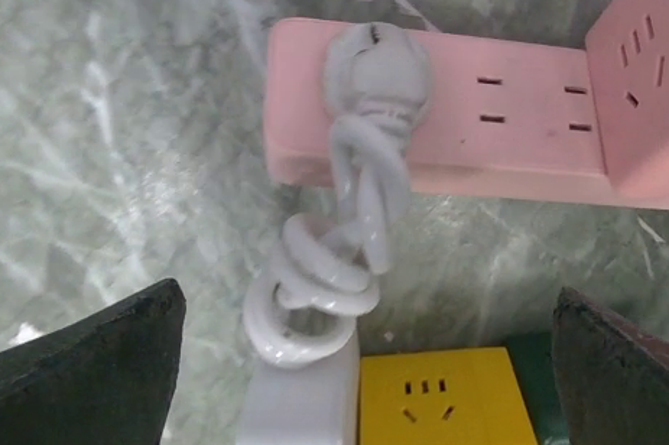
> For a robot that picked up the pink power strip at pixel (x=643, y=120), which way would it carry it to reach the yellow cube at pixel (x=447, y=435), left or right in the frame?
left
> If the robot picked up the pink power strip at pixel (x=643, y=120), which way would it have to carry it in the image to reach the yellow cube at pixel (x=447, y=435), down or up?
down
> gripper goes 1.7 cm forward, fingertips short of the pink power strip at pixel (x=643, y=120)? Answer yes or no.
yes
